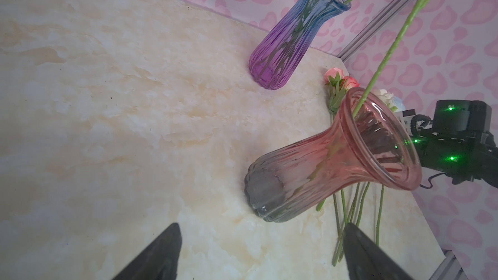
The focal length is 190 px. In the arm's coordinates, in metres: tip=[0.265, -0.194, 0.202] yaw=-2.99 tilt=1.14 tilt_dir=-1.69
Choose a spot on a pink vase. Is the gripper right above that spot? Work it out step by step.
Pink vase: pixel (365, 149)
Where the gripper would land: (179, 253)
Offset right in the picture ≈ 0.085 m
Offset up in the picture ≈ 0.057 m
Picture right, in the arm's axes = (cos(yaw), sin(yaw)) = (cos(-2.99), sin(-2.99)) = (-0.989, -0.151)
Picture up, in the arm's axes = (-sin(yaw), cos(yaw)) = (0.151, -0.989)
Move = offset right · picture right + offset up · picture up = 0.085 · (-0.989, -0.151) + 0.057 · (0.151, -0.989) = (-0.075, -0.069) m
Goal = tip + move = (0.265, -0.194) + (-0.075, -0.069) = (0.190, -0.263) m
Length of the move = √((-0.075)² + (-0.069)²) = 0.102 m
Lined up (within 0.02 m)? 0.102 ≥ 0.02, so no
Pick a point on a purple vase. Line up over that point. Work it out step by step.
Purple vase: pixel (276, 58)
Where the gripper would land: (179, 253)
Offset right in the picture ≈ 0.105 m
Offset up in the picture ≈ 0.331 m
Picture right, in the arm's axes = (cos(yaw), sin(yaw)) = (cos(-2.99), sin(-2.99)) = (-0.989, -0.151)
Picture up, in the arm's axes = (-sin(yaw), cos(yaw)) = (0.151, -0.989)
Move = offset right · picture right + offset up · picture up = 0.105 · (-0.989, -0.151) + 0.331 · (0.151, -0.989) = (-0.054, -0.343) m
Goal = tip + move = (0.265, -0.194) + (-0.054, -0.343) = (0.211, -0.537) m
Length of the move = √((-0.054)² + (-0.343)²) = 0.347 m
Lined up already (within 0.02 m)? 0.347 ≥ 0.02, so no
